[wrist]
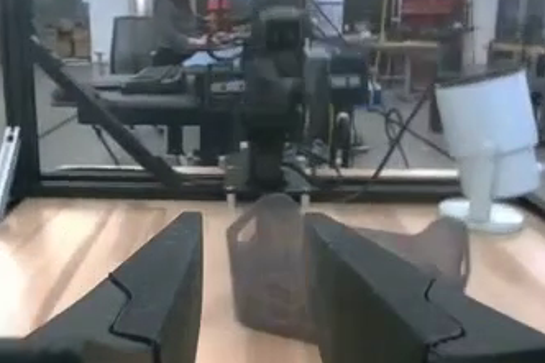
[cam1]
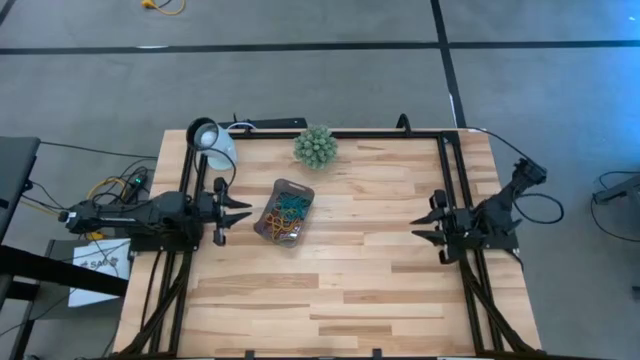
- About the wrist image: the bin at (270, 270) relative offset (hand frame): 4.3 centimeters right, 19.9 centimeters down, 28.1 centimeters forward
